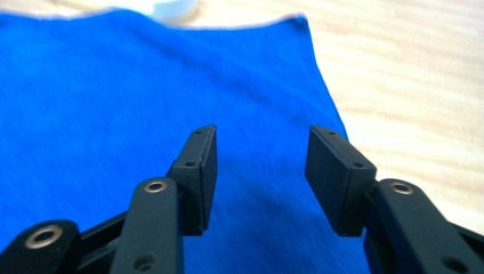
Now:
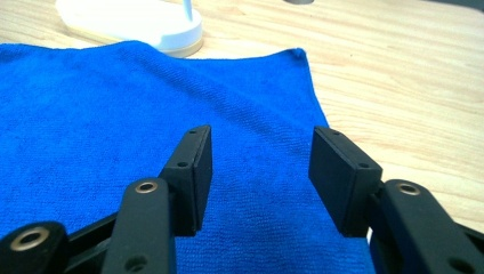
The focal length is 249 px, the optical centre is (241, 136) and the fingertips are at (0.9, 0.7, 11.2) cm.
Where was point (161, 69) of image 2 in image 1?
[154, 39]
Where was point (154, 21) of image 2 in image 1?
out of view
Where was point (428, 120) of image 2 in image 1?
[436, 91]
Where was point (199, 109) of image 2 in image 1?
[196, 81]
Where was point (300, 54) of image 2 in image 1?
[302, 22]
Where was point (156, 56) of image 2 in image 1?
[149, 26]
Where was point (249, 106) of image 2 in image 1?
[248, 78]
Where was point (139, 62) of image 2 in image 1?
[131, 32]
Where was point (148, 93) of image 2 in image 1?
[141, 64]
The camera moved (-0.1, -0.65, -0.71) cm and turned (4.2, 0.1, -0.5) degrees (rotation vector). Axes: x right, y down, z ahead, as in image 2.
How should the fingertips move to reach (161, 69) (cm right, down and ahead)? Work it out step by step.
In image 1: (154, 39)
Lens distortion: small
Corrected for the turn = (154, 39) rotated by (-4.2, -0.1, 0.5) degrees = (156, 59)
Disparity in y = 59 − 69 = -10 px
Pixels from centre = 59 − 136 = -77 px
Depth = (focal length × move down − pixels from centre × move ahead) ÷ disparity = (249 × (-0.65) − (-77) × (-0.71)) ÷ (-10) = (-161.85 − 54.67) ÷ (-10) = -216.52 ÷ (-10) = 21.7 cm
Right of the camera = (x − centre x) × depth ÷ focal length = (161 − 241) × 21.7 ÷ 249 = -7.0 cm
Down from the camera = (y − centre y) × depth ÷ focal length = (69 − 136) × 21.7 ÷ 249 = -5.8 cm
Offset = (right, down, depth) − fingertips = (-7.0, -5.8, 21.7) − (0.9, 0.7, 11.2) = (-7.9, -6.5, 10.5) cm
Between the fingers? no
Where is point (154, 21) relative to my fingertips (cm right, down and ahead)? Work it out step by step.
In image 1: out of view, so can't triangulate
Depth by eye ≈ 25.9 cm
Right of the camera = (x − centre x) × depth ÷ focal length = (154 − 241) × 25.9 ÷ 249 = -9.0 cm
Down from the camera = (y − centre y) × depth ÷ focal length = (21 − 136) × 25.9 ÷ 249 = -12.0 cm
Offset = (right, down, depth) − fingertips = (-9.0, -12.0, 25.9) − (0.9, 0.7, 11.2) = (-9.9, -12.7, 14.7) cm
Between the fingers? no
